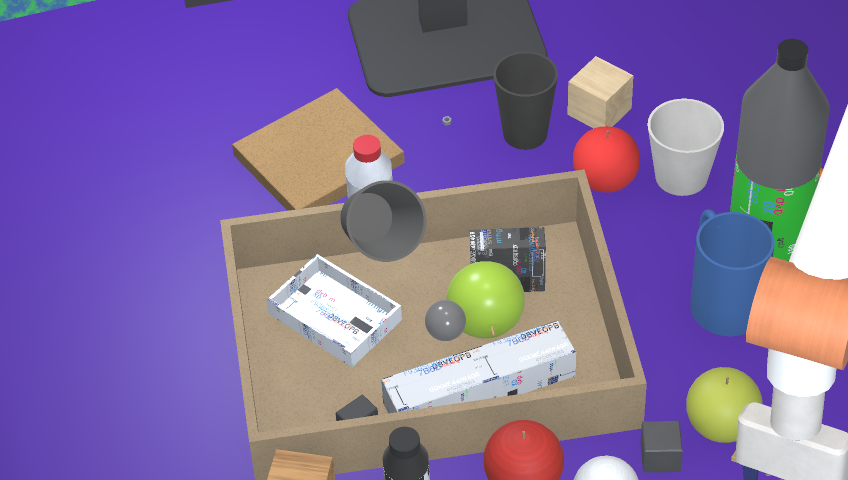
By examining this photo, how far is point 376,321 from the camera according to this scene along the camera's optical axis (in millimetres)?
2297

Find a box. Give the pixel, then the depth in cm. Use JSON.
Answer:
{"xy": [513, 252], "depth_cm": 227.2}

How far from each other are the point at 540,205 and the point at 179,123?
0.454 m

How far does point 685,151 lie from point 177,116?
1.985 feet

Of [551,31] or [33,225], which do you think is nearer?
[33,225]

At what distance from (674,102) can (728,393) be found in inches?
15.81

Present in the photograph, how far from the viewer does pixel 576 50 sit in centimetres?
257.5

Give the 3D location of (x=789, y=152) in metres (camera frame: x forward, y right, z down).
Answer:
(2.162, 0.369, -0.088)

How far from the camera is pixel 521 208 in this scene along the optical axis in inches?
92.78

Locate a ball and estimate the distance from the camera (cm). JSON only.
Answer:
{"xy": [445, 320], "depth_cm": 220.0}

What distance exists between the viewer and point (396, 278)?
234.0cm

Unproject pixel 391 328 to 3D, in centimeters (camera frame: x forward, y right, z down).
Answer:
(229.1, -3.5, 9.5)

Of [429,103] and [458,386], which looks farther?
[429,103]

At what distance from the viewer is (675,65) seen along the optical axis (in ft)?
8.373

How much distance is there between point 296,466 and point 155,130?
0.563 metres

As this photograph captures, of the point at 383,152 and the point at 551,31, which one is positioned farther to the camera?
the point at 551,31

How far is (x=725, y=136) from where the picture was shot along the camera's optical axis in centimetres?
247.1

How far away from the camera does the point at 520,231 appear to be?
7.481 ft

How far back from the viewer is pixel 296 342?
2.285 m
